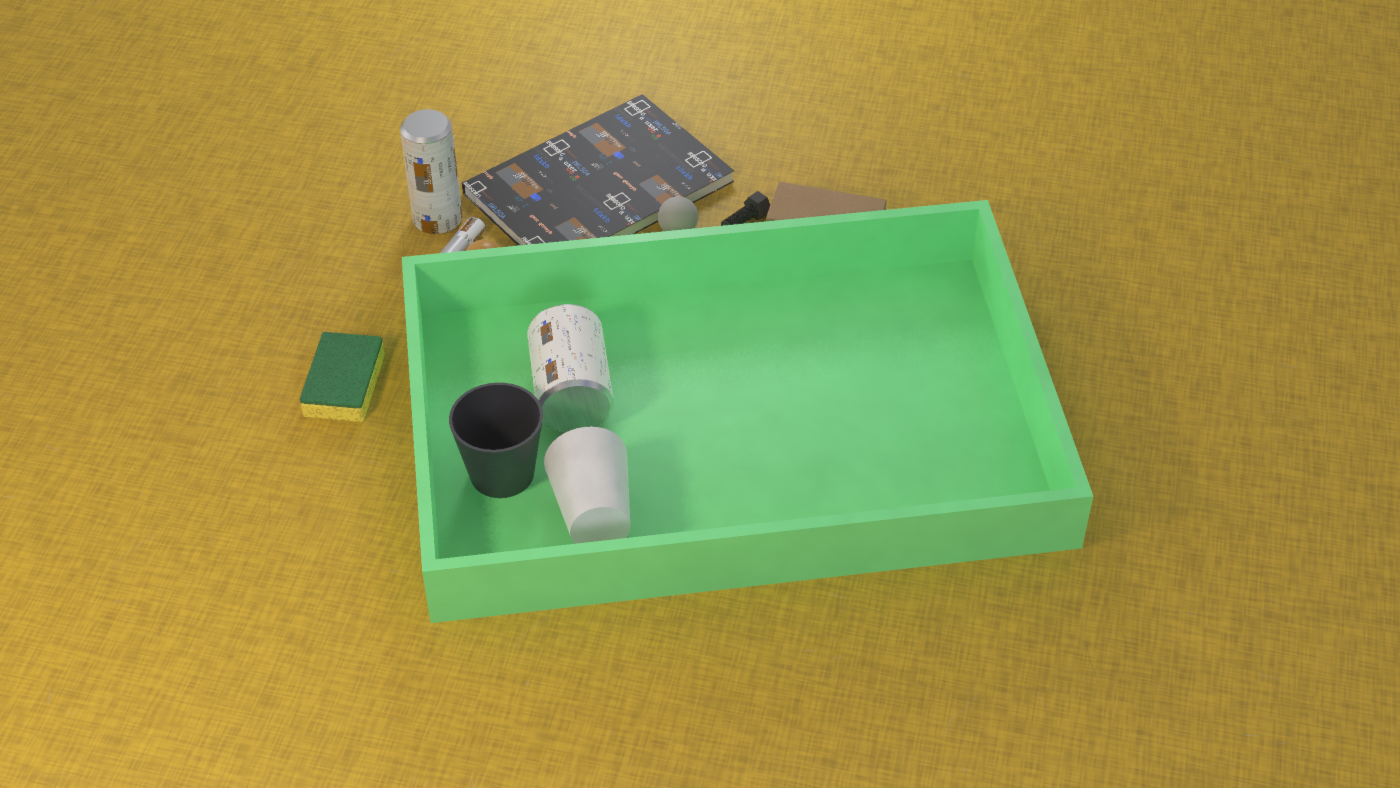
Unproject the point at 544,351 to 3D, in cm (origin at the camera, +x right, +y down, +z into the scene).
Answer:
(-14.9, -4.1, 196.1)

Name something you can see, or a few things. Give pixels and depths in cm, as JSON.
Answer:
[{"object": "cup", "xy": [496, 429], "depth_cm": 194.3}, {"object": "can", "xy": [570, 367], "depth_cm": 193.5}]

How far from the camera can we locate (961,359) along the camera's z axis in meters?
2.045

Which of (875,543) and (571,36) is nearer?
(875,543)

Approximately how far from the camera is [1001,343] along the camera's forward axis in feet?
6.745

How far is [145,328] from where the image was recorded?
2.078 m

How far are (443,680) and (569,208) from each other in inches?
23.65

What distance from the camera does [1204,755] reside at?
5.691ft

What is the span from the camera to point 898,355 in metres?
2.049

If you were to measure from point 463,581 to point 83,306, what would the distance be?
1.918 ft

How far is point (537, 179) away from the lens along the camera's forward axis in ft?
7.245

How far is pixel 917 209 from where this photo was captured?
2089 millimetres

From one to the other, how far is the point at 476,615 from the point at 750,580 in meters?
0.249

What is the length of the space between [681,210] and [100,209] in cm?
62.9

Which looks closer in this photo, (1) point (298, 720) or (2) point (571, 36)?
(1) point (298, 720)

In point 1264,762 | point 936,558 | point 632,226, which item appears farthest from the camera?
point 632,226

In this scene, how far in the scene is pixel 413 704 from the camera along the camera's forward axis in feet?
5.804

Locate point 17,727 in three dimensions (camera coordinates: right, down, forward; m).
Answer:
(-0.586, 0.286, 1.753)
